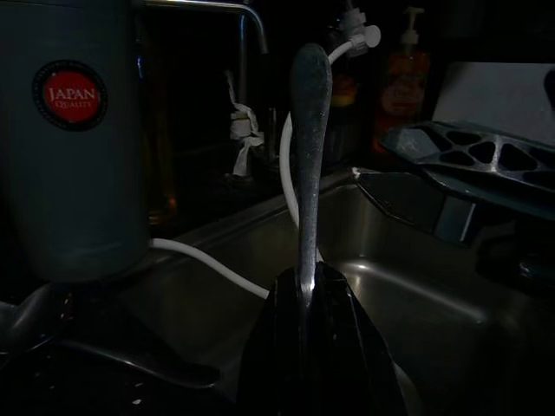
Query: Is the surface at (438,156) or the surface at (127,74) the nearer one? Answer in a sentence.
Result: Weighing the surface at (438,156) against the surface at (127,74) for camera distance, the nearer is the surface at (438,156).
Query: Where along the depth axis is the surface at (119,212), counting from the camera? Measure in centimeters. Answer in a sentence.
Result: The estimated depth of the surface at (119,212) from the camera is 30.3 cm.
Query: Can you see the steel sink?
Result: Yes.
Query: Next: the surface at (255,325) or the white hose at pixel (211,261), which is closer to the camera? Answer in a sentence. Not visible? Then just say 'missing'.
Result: The nearer to the camera, of the surface at (255,325) and the white hose at pixel (211,261), is the surface at (255,325).
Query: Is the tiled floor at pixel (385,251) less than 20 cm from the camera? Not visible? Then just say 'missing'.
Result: missing
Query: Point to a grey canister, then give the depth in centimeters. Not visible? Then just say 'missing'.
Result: (75,146), 25.7 cm
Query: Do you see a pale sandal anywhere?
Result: No.
